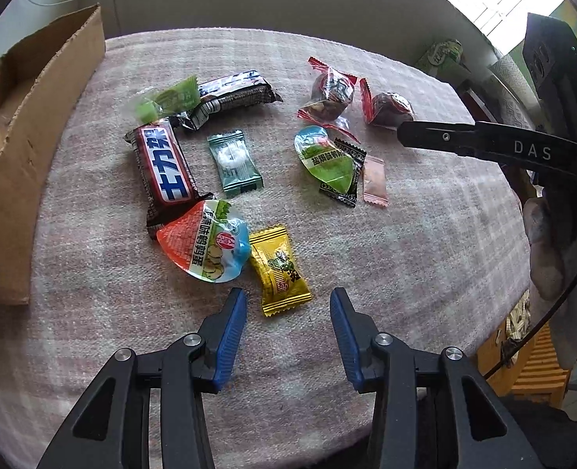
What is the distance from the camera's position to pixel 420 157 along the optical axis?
0.217 metres

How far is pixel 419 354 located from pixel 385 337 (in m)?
0.015

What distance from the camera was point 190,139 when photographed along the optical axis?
0.146m

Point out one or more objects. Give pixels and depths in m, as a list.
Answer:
- mint [235,162]: 0.144 m
- orange-blue jelly cup [204,246]: 0.109 m
- yellow candy [280,271]: 0.124 m
- checked pink tablecloth [431,246]: 0.180 m

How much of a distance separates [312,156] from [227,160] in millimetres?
54

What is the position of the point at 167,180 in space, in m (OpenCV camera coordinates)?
(-0.064, -0.029, 0.115)

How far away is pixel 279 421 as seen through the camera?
0.352ft

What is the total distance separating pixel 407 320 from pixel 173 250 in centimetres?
15.8

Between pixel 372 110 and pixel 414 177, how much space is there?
73mm

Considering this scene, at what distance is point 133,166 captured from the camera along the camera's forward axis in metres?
0.129

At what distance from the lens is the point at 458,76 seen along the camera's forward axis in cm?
61.0

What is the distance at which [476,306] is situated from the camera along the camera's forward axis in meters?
0.181

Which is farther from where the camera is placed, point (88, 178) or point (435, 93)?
point (435, 93)

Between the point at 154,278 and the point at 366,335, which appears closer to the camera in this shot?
the point at 366,335

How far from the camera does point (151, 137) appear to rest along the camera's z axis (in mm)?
117

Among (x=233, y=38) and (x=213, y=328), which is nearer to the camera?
(x=213, y=328)

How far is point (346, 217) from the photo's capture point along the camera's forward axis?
161mm

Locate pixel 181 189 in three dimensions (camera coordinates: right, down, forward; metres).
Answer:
(-0.056, -0.024, 0.118)
